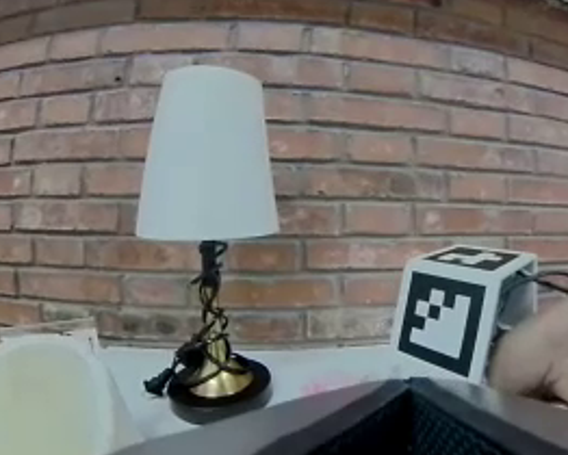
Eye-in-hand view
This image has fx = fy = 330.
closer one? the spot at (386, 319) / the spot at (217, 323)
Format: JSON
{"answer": "spot at (217, 323)"}

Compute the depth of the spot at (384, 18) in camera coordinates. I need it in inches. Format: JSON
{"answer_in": 19.3}

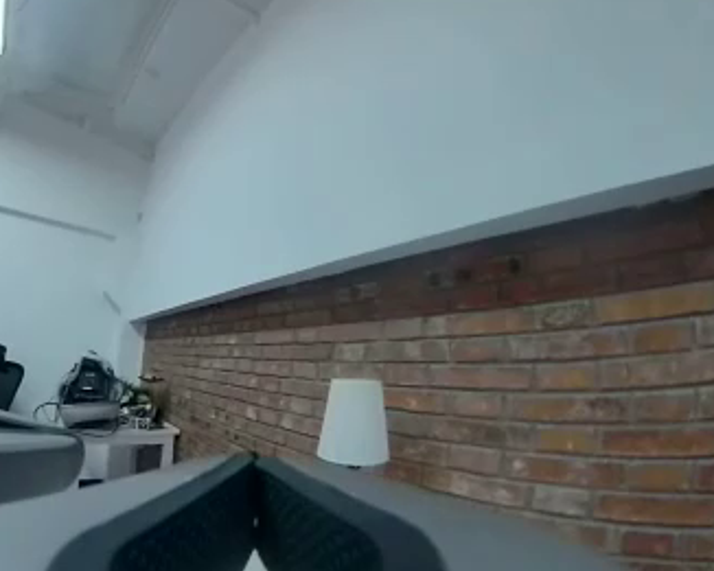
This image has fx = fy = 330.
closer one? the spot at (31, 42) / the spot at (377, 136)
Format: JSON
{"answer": "spot at (377, 136)"}

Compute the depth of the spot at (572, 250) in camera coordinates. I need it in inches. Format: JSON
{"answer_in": 25.6}

